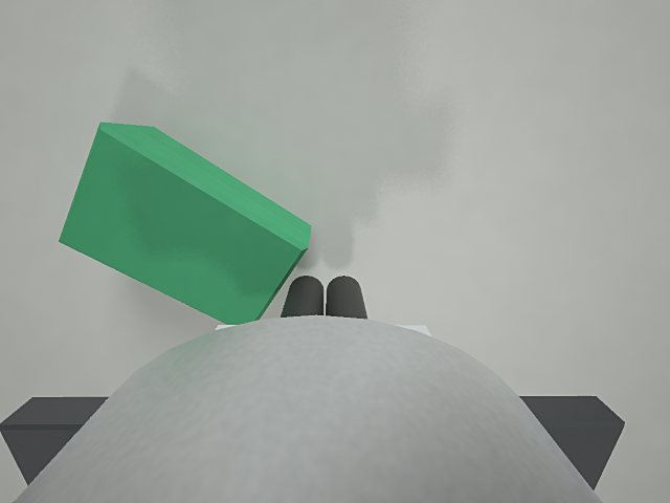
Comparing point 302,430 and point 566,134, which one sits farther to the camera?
point 566,134

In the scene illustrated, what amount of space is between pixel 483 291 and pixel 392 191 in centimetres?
6.4

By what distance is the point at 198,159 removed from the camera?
95 millimetres

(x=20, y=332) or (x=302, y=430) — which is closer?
(x=302, y=430)

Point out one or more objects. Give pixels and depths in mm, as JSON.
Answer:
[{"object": "block", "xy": [182, 224], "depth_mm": 83}]

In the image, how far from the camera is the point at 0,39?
88mm

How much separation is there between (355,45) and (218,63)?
4.5cm

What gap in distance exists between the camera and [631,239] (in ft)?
0.393

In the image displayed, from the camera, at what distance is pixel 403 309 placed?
0.129 meters

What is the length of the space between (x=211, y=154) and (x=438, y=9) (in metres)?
0.089

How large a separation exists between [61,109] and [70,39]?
0.022m

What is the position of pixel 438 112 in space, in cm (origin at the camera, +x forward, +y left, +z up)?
(9.9, -3.7, 4.9)

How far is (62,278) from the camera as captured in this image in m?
0.118

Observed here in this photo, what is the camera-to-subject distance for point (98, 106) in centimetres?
9.5

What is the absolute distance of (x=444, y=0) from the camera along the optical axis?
0.088m

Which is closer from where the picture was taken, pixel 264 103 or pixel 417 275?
pixel 264 103

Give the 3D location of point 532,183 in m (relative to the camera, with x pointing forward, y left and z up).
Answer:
(0.110, -0.077, 0.026)

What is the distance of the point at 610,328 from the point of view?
13.7 centimetres
